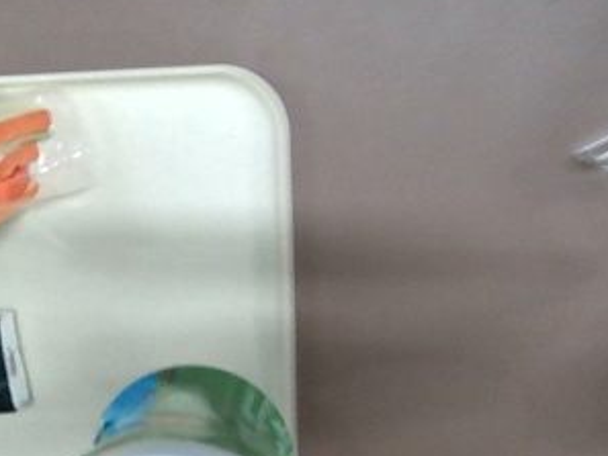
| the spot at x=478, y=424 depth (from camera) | 44 cm |
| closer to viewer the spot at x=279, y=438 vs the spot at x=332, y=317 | The spot at x=279, y=438 |
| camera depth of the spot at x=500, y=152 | 41 cm |
